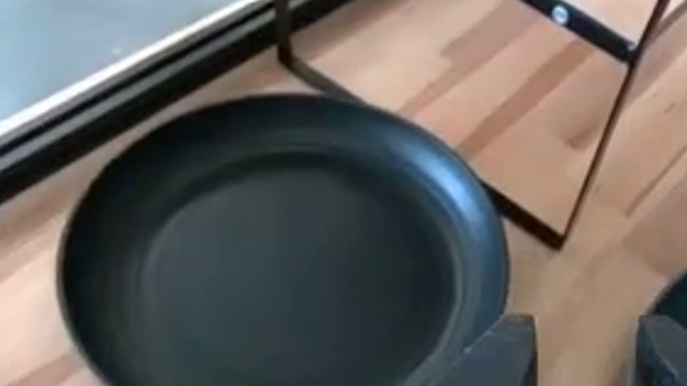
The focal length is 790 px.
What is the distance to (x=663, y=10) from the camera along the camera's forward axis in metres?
0.28

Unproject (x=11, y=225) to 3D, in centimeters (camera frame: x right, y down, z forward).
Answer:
(-14.9, 1.6, 40.9)

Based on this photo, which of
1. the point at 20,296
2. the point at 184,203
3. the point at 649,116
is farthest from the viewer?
the point at 649,116

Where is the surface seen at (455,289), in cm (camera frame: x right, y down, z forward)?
(5.5, 4.7, 38.2)

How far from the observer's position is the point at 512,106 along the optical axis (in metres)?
0.48

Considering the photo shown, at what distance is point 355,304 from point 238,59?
0.18 m

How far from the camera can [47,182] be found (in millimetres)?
427

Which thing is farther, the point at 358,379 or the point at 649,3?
the point at 358,379

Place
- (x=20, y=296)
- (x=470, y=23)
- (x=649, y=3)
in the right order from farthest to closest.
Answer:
(x=470, y=23)
(x=20, y=296)
(x=649, y=3)

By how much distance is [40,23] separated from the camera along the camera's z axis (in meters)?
1.80

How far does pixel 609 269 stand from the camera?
1.326 feet

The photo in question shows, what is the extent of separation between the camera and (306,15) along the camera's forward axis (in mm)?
510

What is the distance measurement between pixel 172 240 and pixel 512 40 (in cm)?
25.9

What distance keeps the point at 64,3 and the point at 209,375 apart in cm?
164.3

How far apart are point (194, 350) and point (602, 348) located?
0.620 ft

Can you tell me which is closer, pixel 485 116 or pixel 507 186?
pixel 507 186

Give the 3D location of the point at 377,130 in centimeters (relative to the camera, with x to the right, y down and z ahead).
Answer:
(2.0, -3.3, 42.9)

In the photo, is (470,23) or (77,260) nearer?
(77,260)

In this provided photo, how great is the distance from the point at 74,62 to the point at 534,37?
137.0cm

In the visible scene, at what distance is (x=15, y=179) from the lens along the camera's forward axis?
0.42 m

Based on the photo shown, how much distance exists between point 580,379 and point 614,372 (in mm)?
19

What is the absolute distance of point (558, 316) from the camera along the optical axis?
0.39 meters

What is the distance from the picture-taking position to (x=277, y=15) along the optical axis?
470 millimetres
